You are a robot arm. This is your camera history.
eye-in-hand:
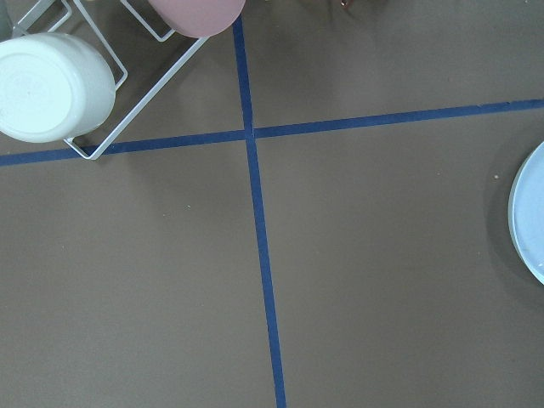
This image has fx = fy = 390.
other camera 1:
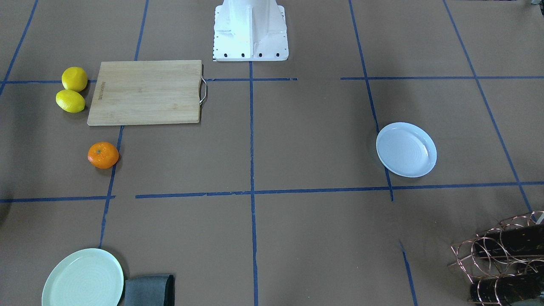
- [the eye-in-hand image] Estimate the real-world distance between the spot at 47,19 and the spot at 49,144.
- 117mm
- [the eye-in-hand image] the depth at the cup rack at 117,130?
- 374mm
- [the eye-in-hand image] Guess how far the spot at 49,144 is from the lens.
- 373mm
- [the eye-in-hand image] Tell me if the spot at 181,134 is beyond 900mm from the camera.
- nope
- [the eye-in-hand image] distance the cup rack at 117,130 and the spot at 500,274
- 410mm
